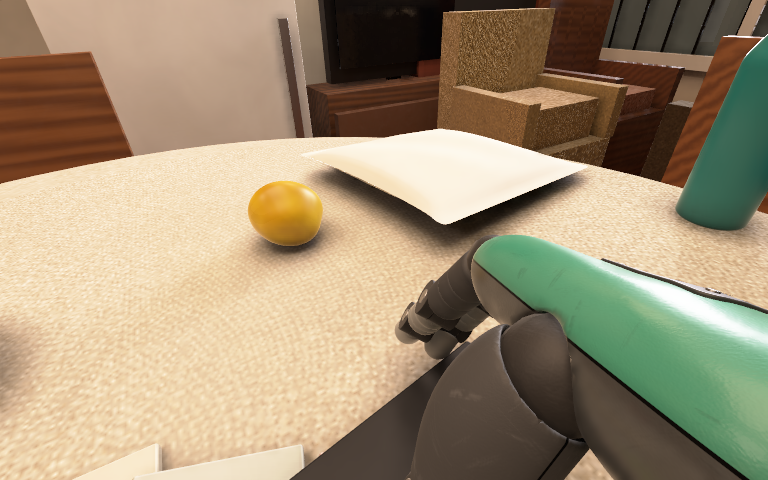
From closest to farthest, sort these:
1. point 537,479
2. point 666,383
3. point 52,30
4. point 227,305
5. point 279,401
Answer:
1. point 666,383
2. point 537,479
3. point 279,401
4. point 227,305
5. point 52,30

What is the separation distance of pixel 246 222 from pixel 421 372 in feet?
0.998

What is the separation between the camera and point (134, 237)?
43.7 cm

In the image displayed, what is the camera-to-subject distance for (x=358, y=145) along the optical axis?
1.841ft

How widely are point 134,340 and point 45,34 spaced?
144.2cm

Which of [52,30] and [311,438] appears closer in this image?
[311,438]

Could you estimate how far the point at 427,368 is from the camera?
270mm

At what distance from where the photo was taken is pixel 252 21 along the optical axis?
1.428 m

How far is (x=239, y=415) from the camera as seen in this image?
242 millimetres

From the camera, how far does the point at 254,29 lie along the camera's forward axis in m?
1.443

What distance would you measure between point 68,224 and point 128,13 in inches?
46.27

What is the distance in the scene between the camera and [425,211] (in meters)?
0.389

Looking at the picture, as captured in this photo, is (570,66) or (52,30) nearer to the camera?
(52,30)

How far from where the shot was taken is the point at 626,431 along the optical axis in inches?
2.58

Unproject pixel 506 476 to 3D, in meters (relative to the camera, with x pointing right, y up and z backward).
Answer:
(0.029, -0.056, -0.086)

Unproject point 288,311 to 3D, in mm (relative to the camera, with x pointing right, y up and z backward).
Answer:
(-85, -64, -324)

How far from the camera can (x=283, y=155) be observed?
66.6 centimetres

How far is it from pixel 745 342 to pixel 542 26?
2199 millimetres

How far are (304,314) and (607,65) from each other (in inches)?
108.81

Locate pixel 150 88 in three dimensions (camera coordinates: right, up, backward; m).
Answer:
(-0.877, 0.569, -1.366)

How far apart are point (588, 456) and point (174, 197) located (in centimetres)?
56.1

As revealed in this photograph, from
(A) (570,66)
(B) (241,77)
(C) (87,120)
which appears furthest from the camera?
(A) (570,66)

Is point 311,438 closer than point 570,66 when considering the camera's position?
Yes
